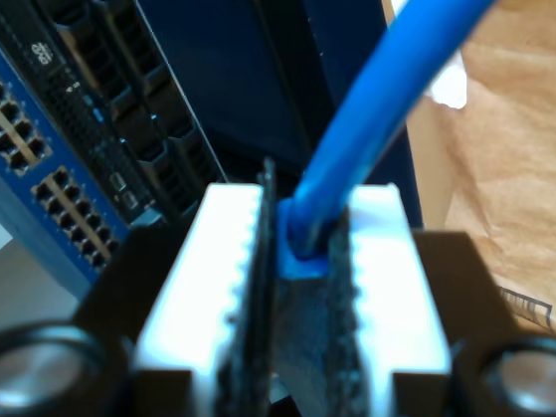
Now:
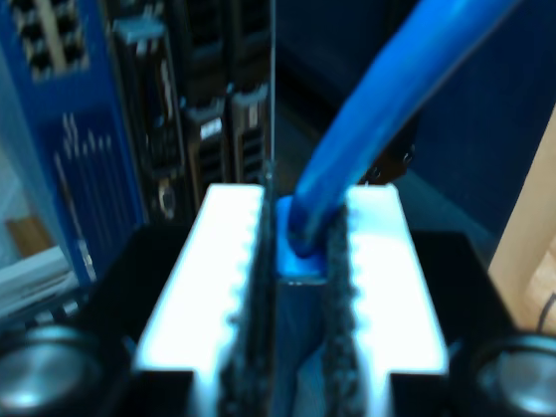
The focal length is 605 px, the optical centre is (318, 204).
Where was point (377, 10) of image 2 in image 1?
[282, 112]
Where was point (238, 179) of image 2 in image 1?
hidden
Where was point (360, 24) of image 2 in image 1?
[276, 122]
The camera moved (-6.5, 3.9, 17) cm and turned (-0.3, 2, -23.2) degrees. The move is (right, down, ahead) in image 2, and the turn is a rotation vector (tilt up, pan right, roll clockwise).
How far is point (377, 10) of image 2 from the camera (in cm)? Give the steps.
Same point in image 1: (282, 112)
Lens distortion: small
With the camera's turn undone = (282, 112) rotated by (0.3, -2, 23.2) degrees = (301, 98)
Disparity in y = 98 - 10 = 88 px
Pixels from centre = 98 - 204 = -106 px
Depth = (focal length * move down - pixels from centre * move ahead) / disparity = (605 * 3.9 - (-106) * 17) / 88 = (2359.5 - (-1802)) / 88 = 4161.5 / 88 = 47.3 cm
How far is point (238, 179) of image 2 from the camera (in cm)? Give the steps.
Same point in image 1: hidden, so can't triangulate
Depth: about 35.5 cm
